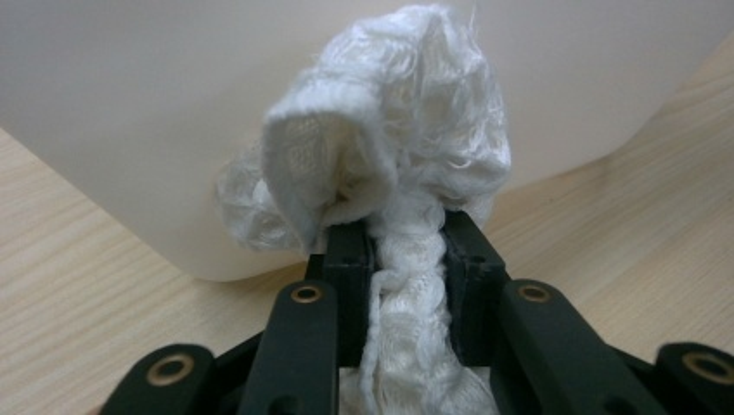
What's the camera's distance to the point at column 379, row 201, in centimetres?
8.7 cm.
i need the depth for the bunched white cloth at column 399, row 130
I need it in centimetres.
7.8 cm.
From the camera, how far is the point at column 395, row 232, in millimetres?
87 mm.
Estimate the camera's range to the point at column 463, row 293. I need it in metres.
0.076 m.
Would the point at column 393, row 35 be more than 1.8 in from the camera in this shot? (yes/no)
Yes.
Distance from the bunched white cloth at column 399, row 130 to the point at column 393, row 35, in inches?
0.7 in.
